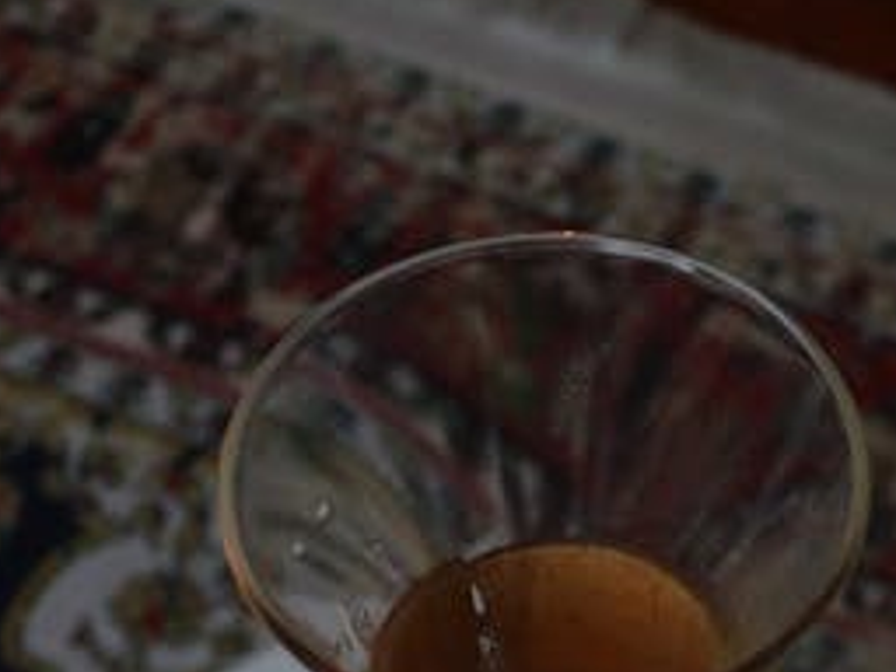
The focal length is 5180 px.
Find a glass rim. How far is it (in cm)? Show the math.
Pixel: (526, 250)
Endpoints: (218, 509), (862, 446)
Apparent size = sqrt((862 - 218)**2 + (509 - 446)**2) = 647 px
Real size ~ 12.5 cm
Depth = focal length * real size / apparent size = 5180 * 12.5 / 647 = 100.1 cm
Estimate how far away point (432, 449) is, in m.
1.05
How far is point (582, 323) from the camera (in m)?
1.04
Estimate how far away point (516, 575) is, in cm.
99.6
